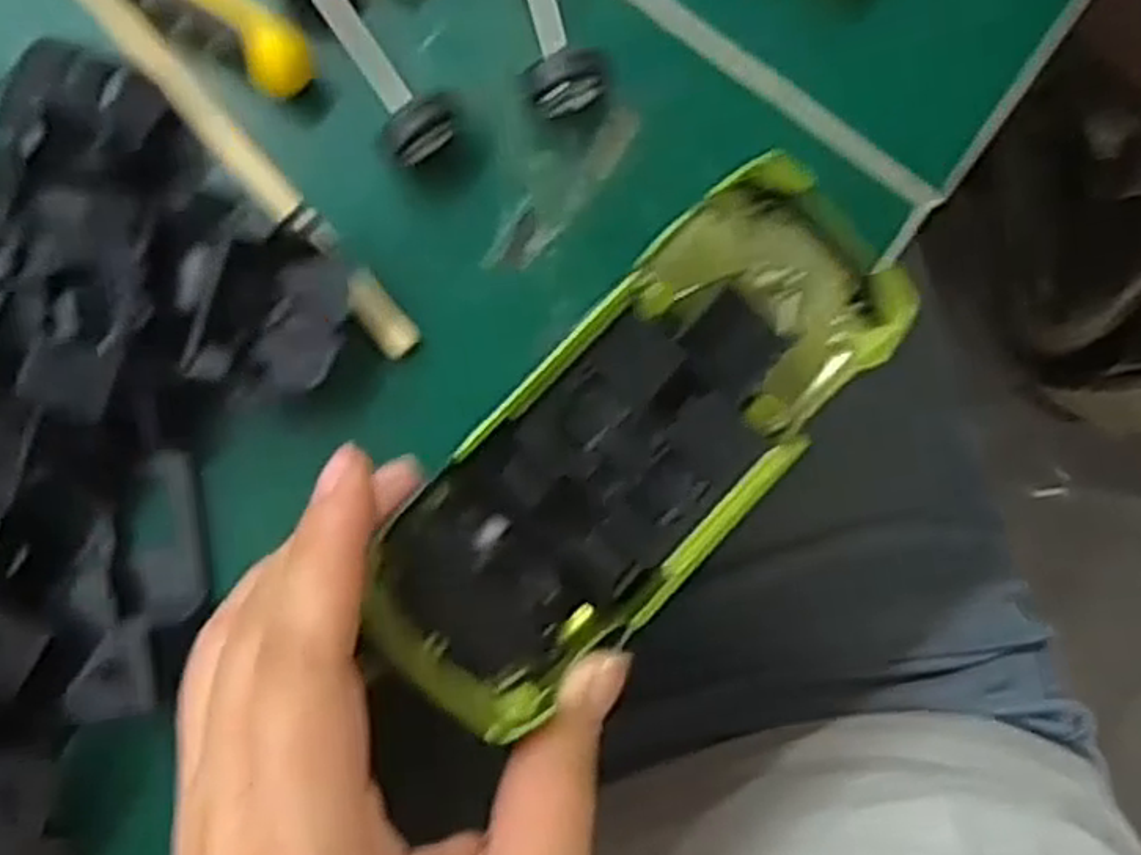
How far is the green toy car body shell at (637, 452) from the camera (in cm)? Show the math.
Endpoints: (843, 232), (406, 687)
True size ≈ 13.8 cm
Size in pixels = √((843 - 406)² + (687 - 232)²) = 631 px
Focal length ≈ 1070 px
Distance from the camera = focal length · true size / size in pixels = 1070 · 13.8 / 631 = 23.4 cm
